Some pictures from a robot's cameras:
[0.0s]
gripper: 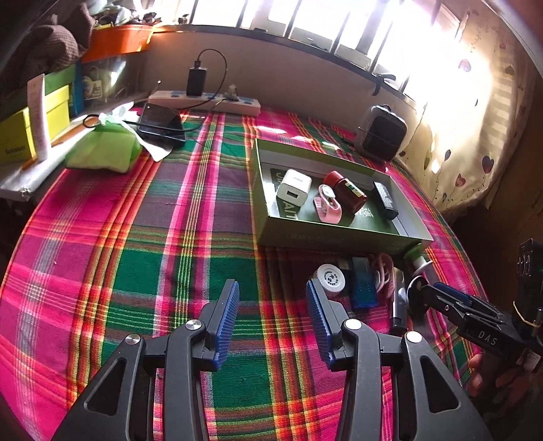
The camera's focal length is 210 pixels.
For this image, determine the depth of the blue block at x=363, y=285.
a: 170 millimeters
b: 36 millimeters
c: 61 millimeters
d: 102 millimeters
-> a
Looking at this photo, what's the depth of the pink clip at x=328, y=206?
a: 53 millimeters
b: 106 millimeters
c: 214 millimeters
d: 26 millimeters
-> c
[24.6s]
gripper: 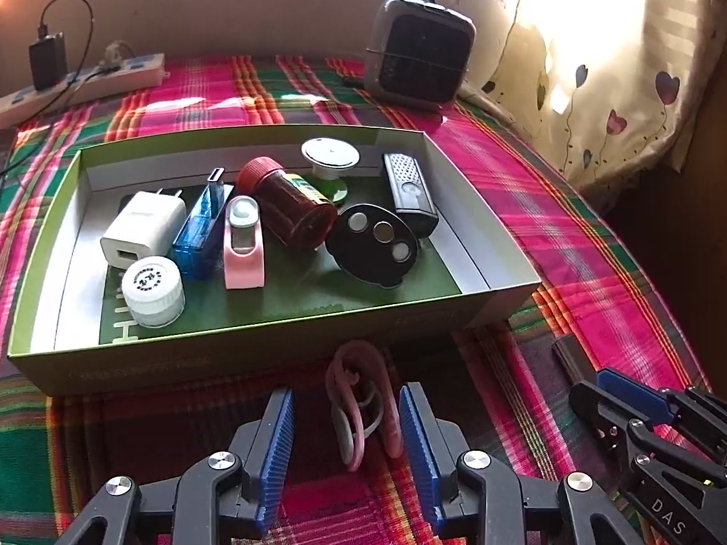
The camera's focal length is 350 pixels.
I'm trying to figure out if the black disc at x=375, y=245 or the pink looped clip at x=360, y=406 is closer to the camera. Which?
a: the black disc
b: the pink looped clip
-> b
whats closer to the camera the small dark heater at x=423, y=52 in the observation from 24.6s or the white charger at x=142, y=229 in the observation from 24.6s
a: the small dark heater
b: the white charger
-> b
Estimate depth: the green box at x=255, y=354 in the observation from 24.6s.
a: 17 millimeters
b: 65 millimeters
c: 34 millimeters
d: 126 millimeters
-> d
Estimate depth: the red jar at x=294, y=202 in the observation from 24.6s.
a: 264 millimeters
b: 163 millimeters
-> b
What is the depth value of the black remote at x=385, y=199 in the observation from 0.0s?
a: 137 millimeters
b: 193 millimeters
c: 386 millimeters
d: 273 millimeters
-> d
